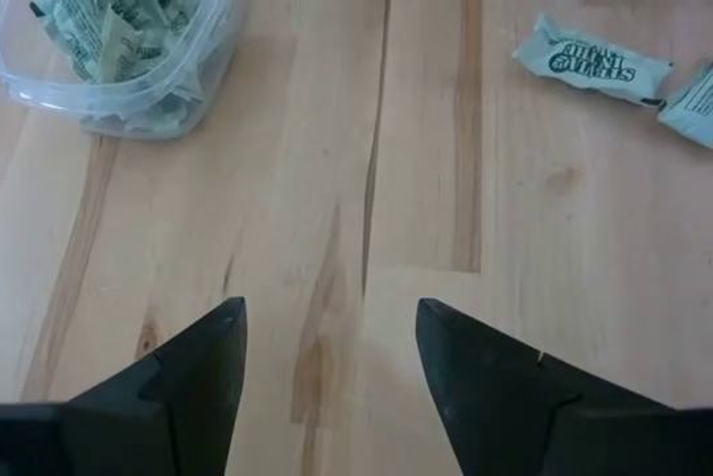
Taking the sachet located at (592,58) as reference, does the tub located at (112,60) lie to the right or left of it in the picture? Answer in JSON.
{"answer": "left"}

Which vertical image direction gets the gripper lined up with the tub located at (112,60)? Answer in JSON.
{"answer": "up"}

